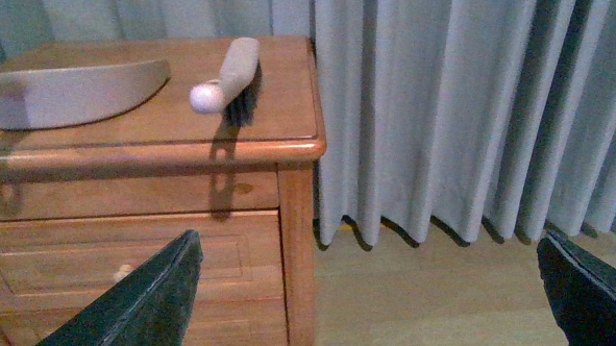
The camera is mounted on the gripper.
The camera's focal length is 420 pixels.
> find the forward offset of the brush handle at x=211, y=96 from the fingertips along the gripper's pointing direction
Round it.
25 cm.
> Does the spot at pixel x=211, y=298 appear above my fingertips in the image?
No.
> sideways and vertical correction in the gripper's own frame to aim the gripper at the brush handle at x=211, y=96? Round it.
Left: 11 cm; down: 7 cm.
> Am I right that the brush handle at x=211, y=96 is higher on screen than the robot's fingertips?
Yes.
